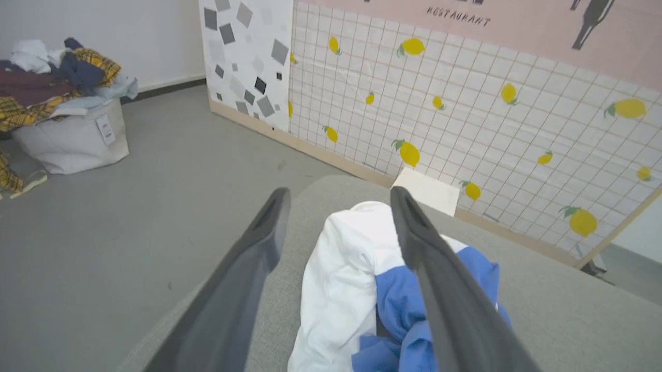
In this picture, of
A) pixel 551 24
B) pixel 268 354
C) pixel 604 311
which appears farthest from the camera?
pixel 551 24

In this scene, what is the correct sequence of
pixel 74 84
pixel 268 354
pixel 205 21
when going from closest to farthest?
pixel 268 354 < pixel 74 84 < pixel 205 21

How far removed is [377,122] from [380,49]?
25.4cm

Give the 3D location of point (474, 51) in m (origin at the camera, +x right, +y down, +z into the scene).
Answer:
(0.423, -0.365, 0.730)

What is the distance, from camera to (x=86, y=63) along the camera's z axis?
33.64 inches

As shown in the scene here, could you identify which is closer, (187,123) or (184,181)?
(184,181)

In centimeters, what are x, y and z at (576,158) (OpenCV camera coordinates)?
(72.6, -5.3, 71.9)

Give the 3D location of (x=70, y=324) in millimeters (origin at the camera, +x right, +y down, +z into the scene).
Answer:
(-616, 355, 561)

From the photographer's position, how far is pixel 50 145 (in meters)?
0.859

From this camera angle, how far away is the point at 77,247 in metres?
0.718

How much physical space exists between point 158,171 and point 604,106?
4.919 ft

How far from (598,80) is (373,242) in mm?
790

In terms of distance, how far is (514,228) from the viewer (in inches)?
35.74

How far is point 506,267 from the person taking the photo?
389 millimetres

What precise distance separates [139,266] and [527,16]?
49.37 inches

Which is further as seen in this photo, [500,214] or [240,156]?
[240,156]

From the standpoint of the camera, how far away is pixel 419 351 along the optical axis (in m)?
0.199

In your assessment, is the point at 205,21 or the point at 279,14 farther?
the point at 205,21

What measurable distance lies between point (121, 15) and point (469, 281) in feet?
6.008

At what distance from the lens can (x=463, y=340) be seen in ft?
0.203

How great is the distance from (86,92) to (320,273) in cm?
114.7

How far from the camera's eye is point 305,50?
0.990m

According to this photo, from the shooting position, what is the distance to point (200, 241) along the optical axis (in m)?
0.797
